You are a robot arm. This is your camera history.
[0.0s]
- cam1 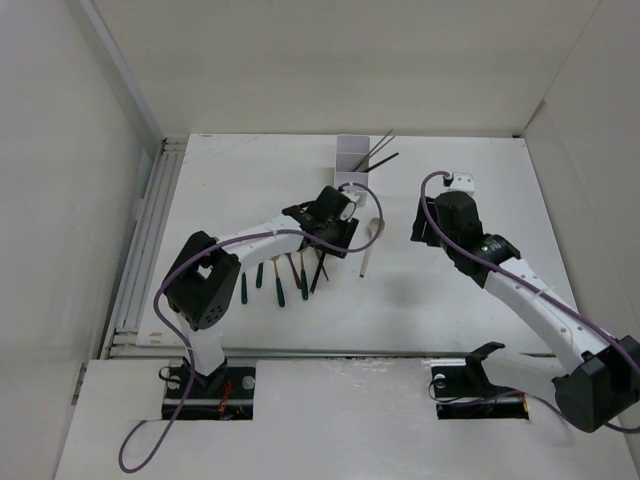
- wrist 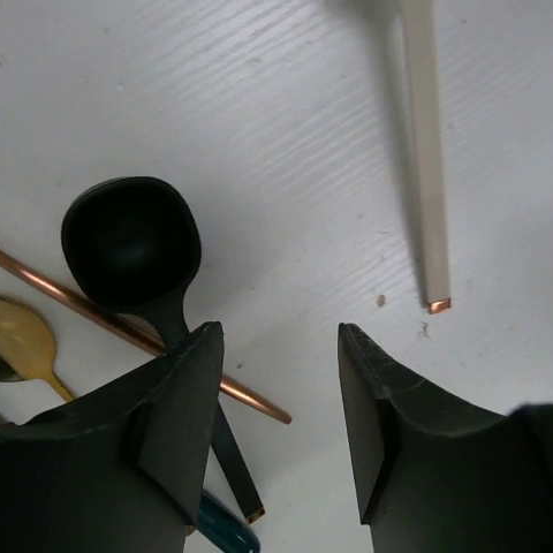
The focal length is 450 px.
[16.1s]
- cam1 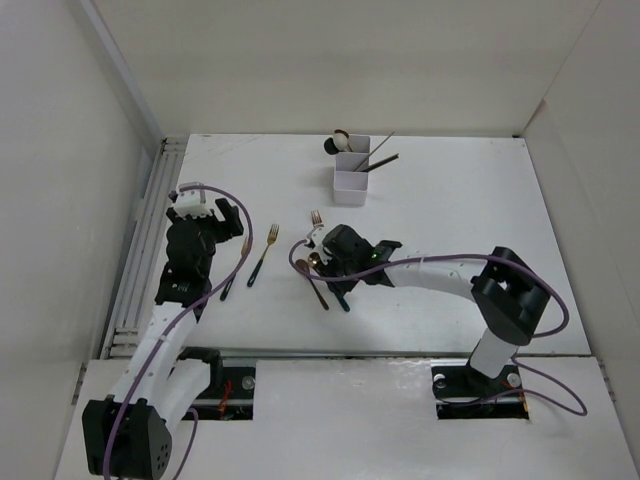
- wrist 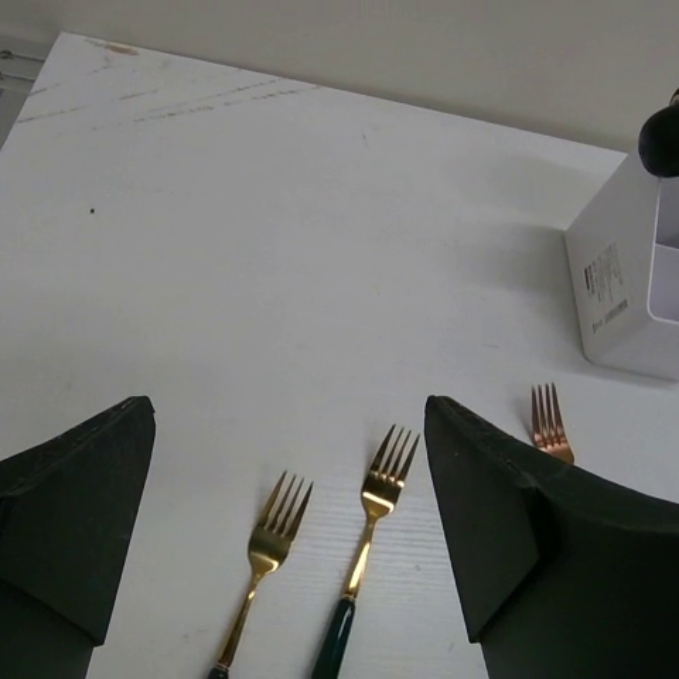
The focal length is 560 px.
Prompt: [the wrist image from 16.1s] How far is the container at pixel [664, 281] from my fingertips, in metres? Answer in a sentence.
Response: Distance is 0.378 m.

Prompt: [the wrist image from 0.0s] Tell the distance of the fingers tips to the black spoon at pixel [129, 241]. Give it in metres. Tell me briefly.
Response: Something like 0.060 m.

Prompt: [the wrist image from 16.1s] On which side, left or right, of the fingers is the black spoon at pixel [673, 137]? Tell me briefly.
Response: My answer: right.

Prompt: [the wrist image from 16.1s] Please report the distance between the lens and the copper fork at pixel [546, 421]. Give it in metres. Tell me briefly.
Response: Depth: 0.398 m.

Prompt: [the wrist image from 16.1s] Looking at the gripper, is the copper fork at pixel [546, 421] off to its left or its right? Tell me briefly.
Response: The copper fork at pixel [546, 421]? right.

